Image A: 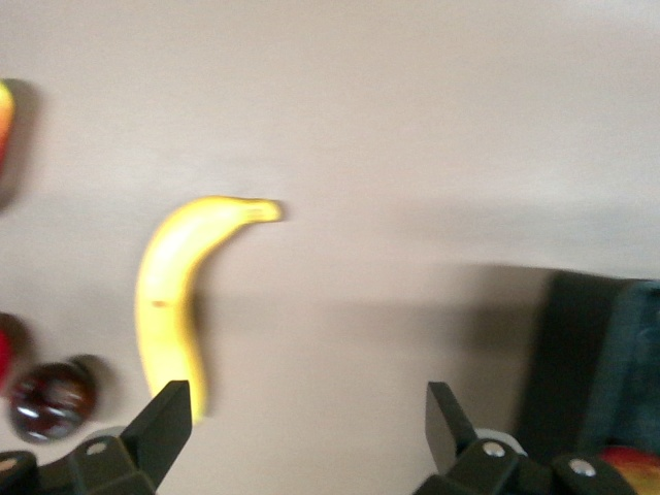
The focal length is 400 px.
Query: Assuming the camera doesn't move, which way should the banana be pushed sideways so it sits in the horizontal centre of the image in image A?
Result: right
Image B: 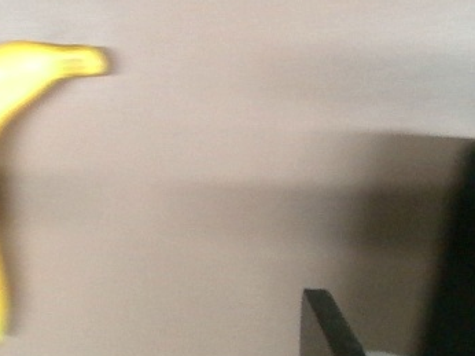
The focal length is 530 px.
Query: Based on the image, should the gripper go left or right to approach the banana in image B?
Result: left
